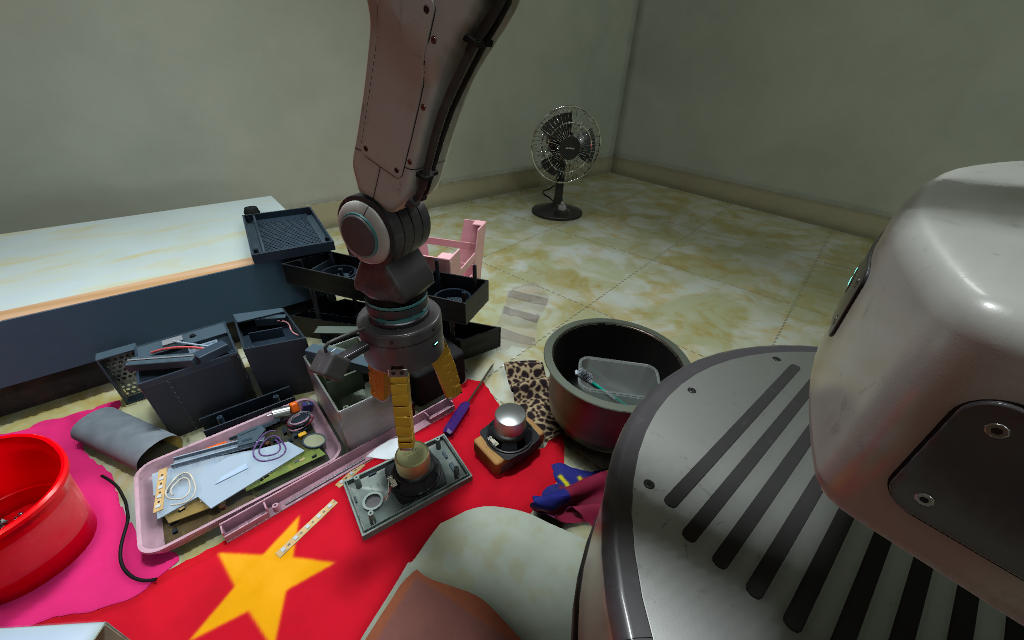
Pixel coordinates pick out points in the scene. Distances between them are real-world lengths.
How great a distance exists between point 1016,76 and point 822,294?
0.866 m

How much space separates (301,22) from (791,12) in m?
1.705

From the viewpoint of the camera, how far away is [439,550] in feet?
1.559

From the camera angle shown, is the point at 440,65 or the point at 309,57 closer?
the point at 440,65

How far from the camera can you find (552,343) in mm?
651

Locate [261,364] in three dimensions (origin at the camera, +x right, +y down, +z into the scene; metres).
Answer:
(-0.420, 0.075, 0.656)

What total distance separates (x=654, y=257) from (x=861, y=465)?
1.246 meters

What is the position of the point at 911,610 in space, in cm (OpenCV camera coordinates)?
(24.3, 17.7, 23.9)

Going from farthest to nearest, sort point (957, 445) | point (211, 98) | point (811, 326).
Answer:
point (211, 98), point (811, 326), point (957, 445)

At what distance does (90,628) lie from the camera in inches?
13.44

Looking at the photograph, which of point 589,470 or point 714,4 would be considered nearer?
point 589,470

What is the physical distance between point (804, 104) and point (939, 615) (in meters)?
1.856

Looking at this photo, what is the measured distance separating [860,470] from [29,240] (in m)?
1.327

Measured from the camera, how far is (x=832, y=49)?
1.411m

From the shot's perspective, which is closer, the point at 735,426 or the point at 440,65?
the point at 440,65

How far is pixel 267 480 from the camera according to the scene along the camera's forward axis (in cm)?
55.2

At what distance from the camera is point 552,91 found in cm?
176.8

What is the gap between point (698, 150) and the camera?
1.874 meters

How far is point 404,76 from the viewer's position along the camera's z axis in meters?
0.259

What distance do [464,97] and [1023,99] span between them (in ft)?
5.945

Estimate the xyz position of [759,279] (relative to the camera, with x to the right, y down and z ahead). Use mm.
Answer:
(742, -121, 1174)

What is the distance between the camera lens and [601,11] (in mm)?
1747

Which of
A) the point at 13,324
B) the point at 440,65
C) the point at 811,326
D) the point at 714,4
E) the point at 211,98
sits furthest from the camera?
the point at 714,4
